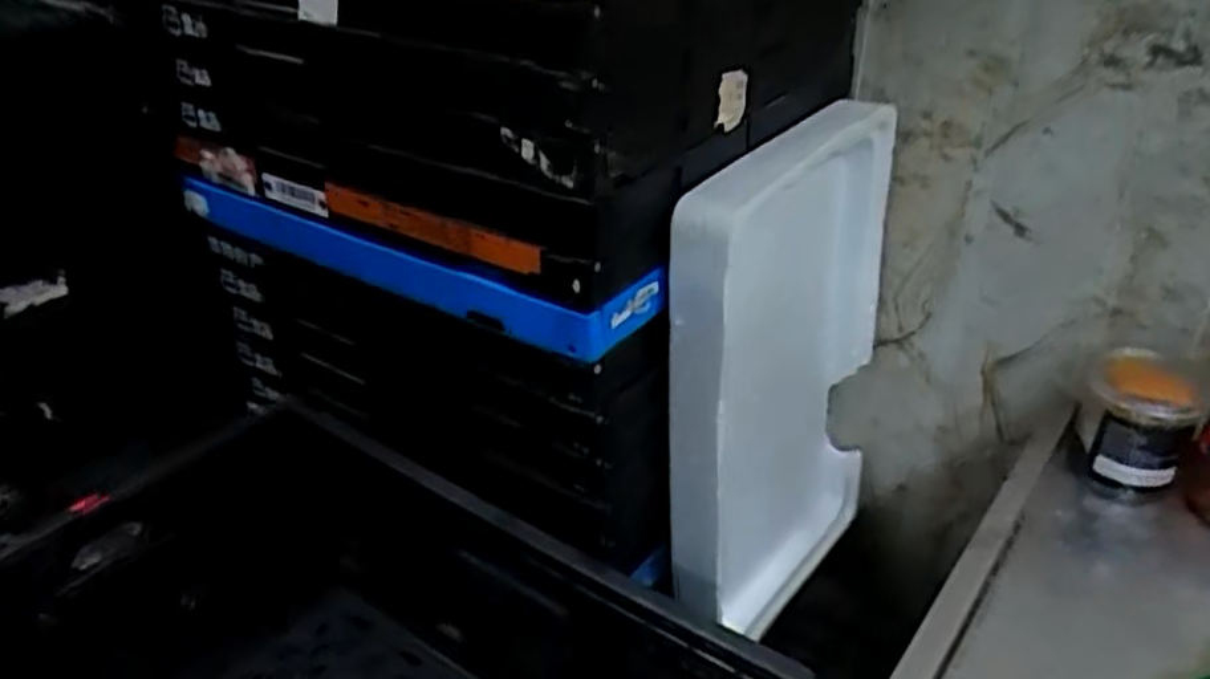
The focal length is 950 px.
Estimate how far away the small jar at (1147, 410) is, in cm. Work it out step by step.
Opposite edges: (1145, 348), (1145, 491)
Physical size: about 11.6 cm
Apparent size = 491 - 348 = 143 px
Distance = focal length * physical size / apparent size = 950 * 11.6 / 143 = 77.1 cm
